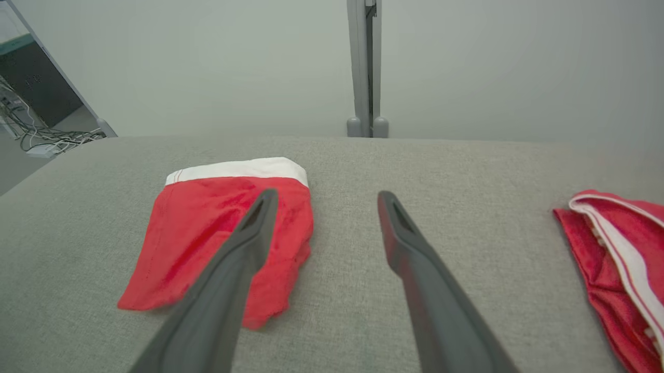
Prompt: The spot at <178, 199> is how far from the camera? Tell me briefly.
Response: 25.0 cm or so.

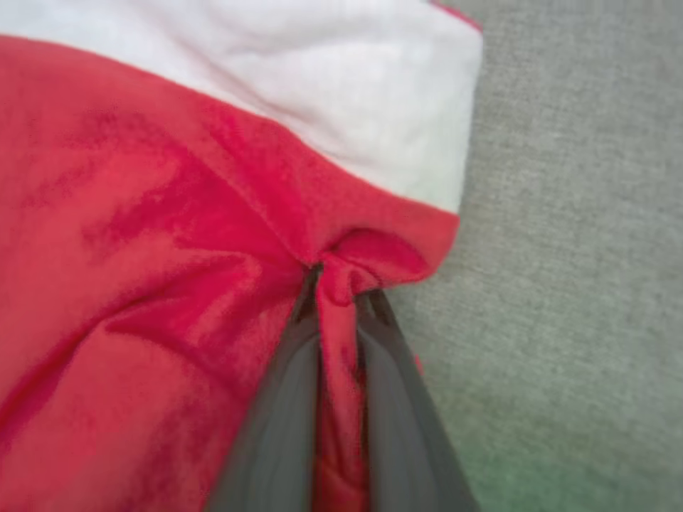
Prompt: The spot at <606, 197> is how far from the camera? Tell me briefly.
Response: 9.3 cm or so.

